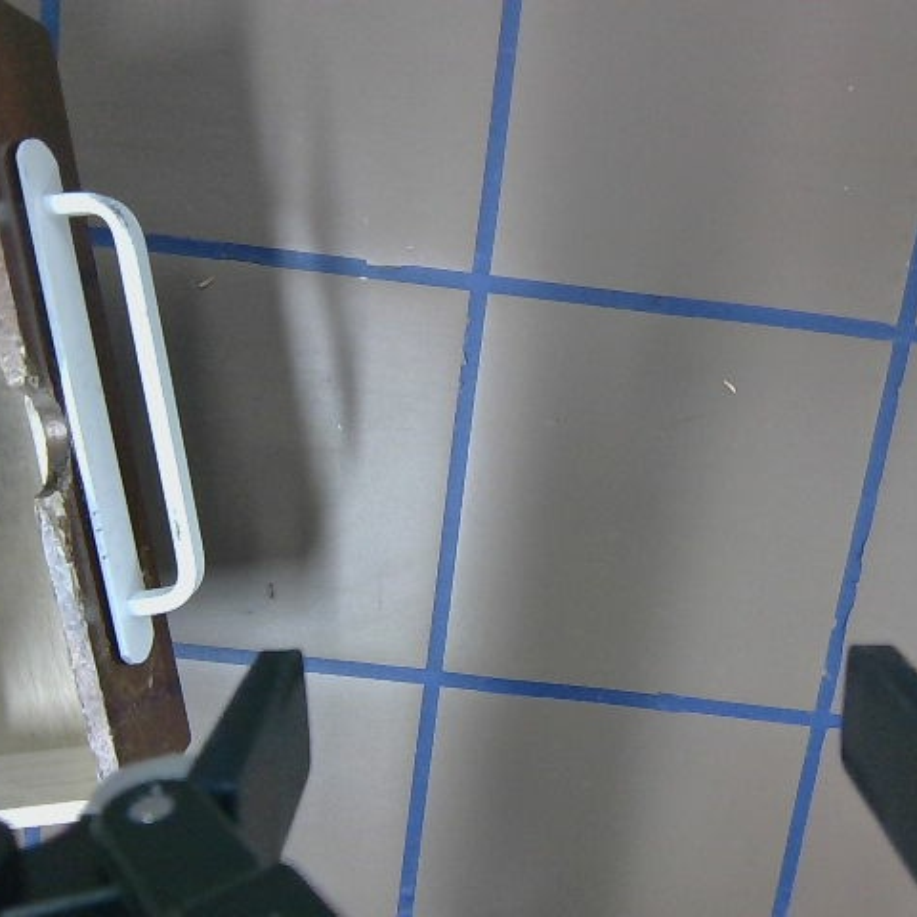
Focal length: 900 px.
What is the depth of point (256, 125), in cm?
47.4
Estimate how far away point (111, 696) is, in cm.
36.6
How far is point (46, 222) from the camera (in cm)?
34.1
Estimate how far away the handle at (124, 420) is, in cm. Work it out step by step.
Physical size ~ 17.1 cm
Opposite edges: (79, 194), (162, 612)
Apparent size = sqrt((162 - 79)**2 + (612 - 194)**2) = 426 px
Distance from the camera = focal length * physical size / apparent size = 900 * 17.1 / 426 = 36.1 cm
